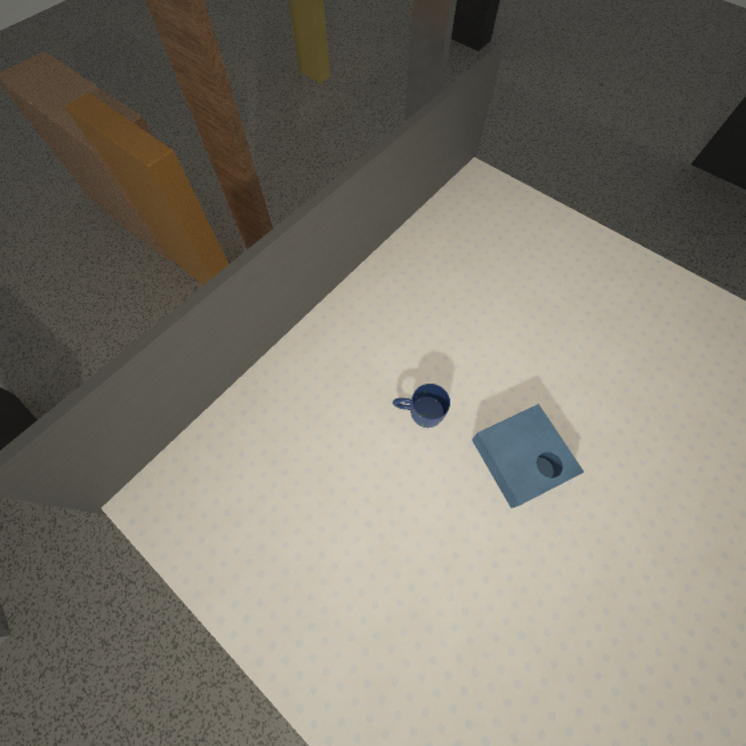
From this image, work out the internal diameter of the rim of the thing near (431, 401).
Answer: 6.7 cm.
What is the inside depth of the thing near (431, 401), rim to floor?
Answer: 5.6 cm.
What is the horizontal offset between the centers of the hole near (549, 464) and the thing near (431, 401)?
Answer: 22.7 cm.
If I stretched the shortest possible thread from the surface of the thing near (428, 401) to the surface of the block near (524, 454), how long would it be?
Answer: 6.2 cm.
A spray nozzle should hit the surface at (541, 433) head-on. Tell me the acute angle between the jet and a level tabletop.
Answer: 90°.
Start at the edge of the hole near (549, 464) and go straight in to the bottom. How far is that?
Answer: 4.0 cm.
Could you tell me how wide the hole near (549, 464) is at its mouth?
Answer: 4.4 cm.
